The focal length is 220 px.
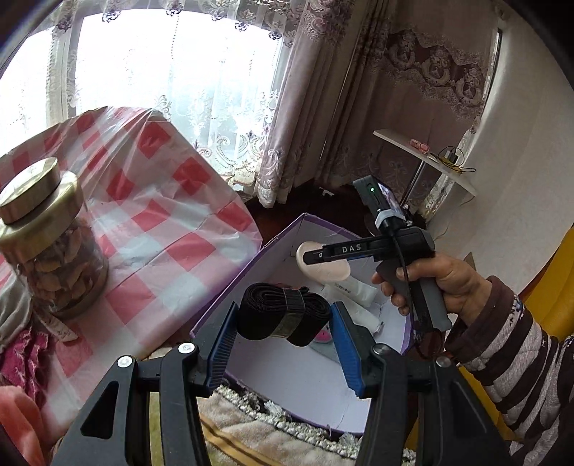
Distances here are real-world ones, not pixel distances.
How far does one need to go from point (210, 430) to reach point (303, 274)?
35.2 centimetres

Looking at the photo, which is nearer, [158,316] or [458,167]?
[158,316]

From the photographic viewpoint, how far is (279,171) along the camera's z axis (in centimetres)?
115.3

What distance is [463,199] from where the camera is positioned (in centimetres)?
108.3

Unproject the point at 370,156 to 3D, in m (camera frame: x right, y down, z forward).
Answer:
(0.683, -0.709, 1.533)

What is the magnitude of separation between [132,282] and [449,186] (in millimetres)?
1985

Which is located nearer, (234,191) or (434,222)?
(234,191)

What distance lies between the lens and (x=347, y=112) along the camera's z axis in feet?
4.269

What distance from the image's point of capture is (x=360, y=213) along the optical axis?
1.686m

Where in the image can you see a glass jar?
(47,244)

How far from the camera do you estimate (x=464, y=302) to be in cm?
19.3

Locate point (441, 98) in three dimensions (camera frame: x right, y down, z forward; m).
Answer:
(1.149, -1.080, 1.007)

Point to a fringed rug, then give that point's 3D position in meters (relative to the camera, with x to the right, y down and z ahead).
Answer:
[273,423], at (-0.008, 0.136, 0.130)

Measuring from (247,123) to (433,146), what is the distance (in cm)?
134.8

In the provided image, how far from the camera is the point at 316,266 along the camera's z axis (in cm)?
33.6

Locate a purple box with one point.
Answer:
(230, 298)

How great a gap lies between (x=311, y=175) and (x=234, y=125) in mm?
819

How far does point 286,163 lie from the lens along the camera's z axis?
1.174 meters

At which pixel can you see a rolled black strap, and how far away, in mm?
(283,315), 105 mm

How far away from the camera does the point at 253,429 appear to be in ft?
0.393

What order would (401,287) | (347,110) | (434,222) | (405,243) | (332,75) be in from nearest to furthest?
(405,243)
(401,287)
(332,75)
(347,110)
(434,222)
